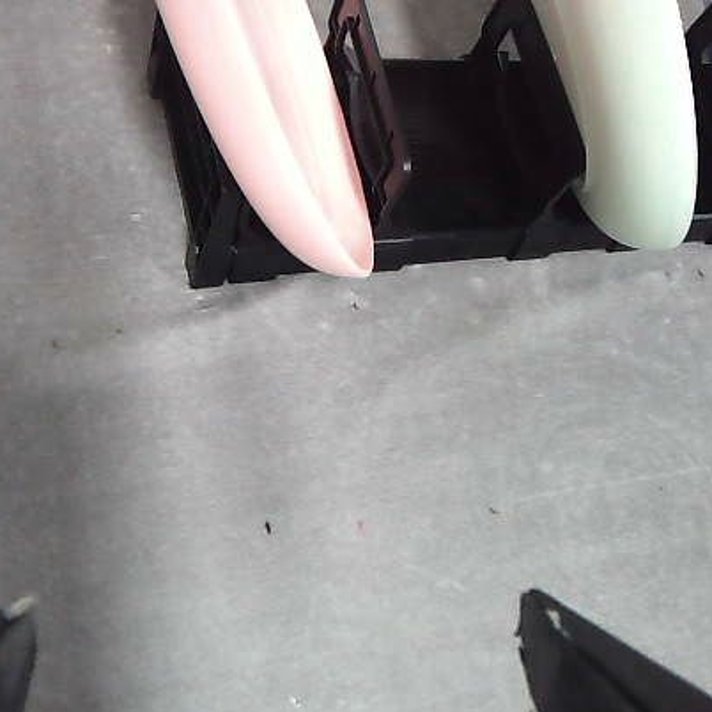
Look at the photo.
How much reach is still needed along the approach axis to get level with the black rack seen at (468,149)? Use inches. Roughly 13.6 in ahead of the tips.
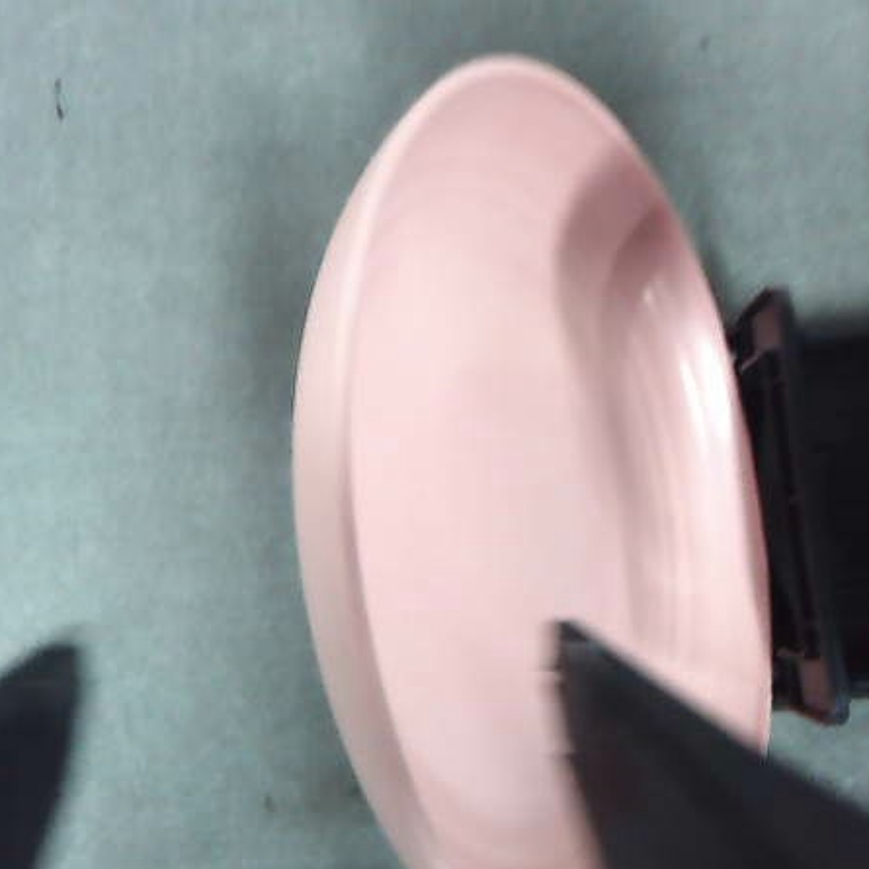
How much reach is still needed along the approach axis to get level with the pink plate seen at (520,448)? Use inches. Roughly 4.7 in ahead of the tips.
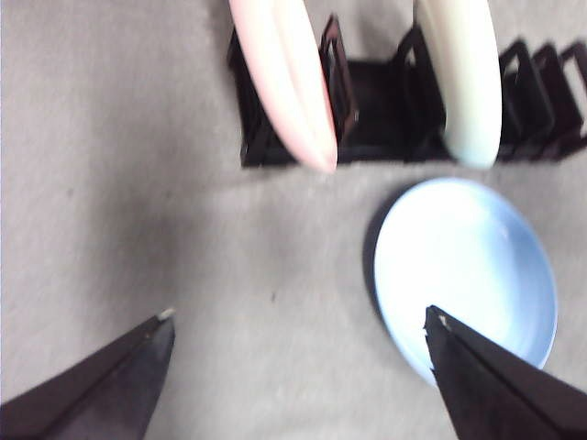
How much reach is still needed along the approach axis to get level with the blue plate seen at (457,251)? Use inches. Roughly 11.0 in ahead of the tips.
